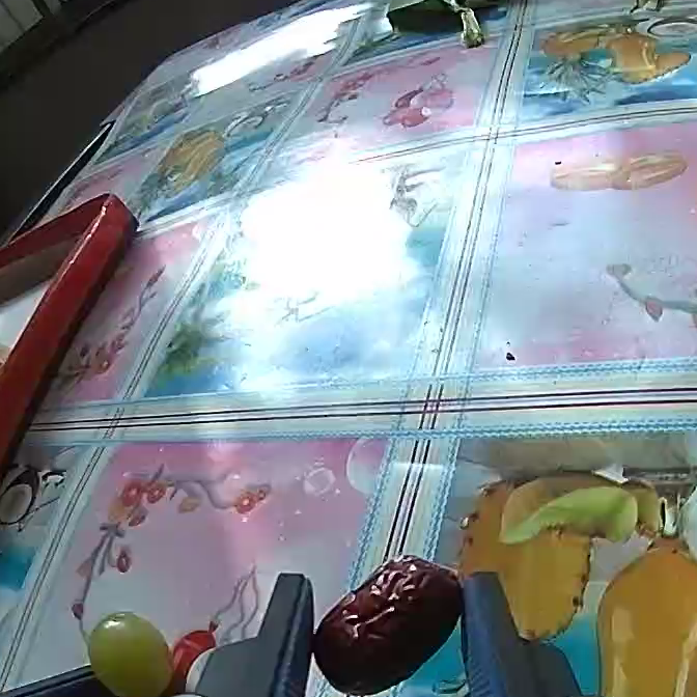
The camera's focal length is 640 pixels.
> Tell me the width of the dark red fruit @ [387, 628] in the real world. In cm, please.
1.9 cm
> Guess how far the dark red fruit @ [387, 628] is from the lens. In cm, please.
11.4 cm
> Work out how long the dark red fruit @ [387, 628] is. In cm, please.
3.1 cm
